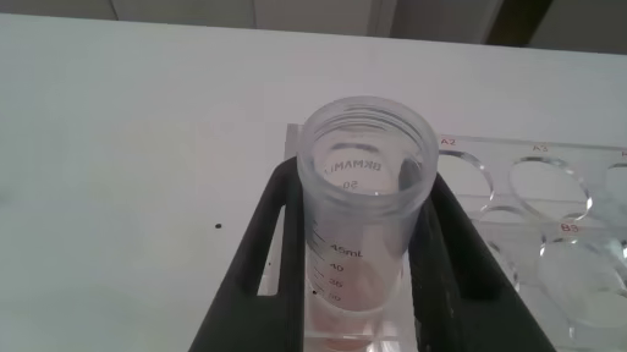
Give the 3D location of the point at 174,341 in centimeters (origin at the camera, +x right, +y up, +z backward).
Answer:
(-5.9, -7.0, -16.6)

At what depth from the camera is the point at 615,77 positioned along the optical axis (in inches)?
11.43

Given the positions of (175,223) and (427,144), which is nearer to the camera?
(427,144)

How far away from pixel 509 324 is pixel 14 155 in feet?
0.835

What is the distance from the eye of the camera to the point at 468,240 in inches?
3.55

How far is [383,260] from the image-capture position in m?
0.107

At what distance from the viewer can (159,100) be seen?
0.251 m

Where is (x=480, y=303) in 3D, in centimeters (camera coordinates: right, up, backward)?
(3.2, -2.4, -7.4)

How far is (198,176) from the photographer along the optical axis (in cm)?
21.8

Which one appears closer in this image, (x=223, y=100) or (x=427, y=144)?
(x=427, y=144)

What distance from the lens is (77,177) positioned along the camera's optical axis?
8.42 inches

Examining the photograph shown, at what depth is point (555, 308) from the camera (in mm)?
172

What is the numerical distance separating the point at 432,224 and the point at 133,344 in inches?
5.42

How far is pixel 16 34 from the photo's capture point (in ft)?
0.924

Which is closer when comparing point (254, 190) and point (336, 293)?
point (336, 293)

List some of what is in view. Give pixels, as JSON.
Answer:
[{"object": "clear tube", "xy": [363, 210]}, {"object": "rack", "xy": [568, 253]}]

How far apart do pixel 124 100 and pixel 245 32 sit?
0.333 ft

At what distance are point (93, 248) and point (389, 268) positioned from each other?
0.150m
